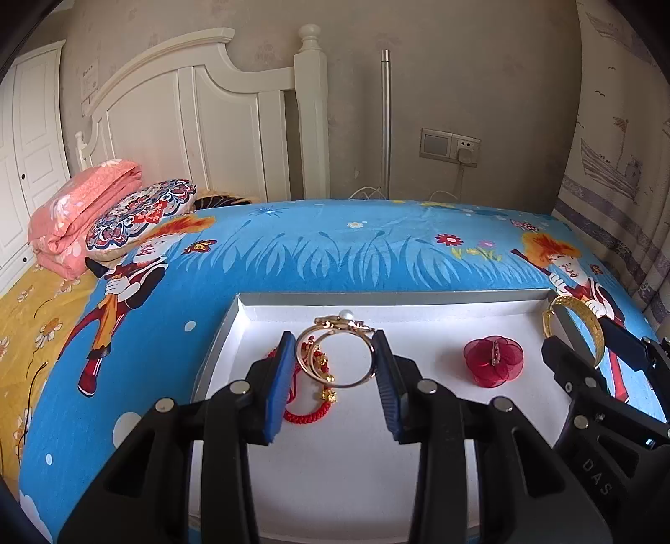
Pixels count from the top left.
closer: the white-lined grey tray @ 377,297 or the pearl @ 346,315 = the pearl
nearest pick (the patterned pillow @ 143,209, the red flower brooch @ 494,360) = the red flower brooch
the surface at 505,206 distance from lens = 65.5 cm
